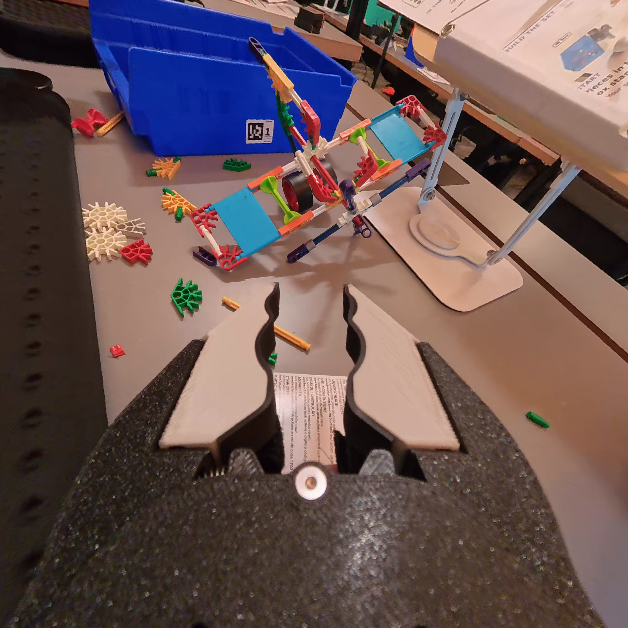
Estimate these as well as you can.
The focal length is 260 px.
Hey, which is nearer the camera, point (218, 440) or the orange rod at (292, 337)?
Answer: Point (218, 440)
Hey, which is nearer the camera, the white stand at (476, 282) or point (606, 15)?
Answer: Point (606, 15)
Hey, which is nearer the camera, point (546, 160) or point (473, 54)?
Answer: Point (473, 54)
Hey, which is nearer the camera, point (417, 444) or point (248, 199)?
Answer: Point (417, 444)
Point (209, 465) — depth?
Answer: 6 centimetres
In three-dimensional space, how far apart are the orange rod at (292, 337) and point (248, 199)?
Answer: 14 centimetres
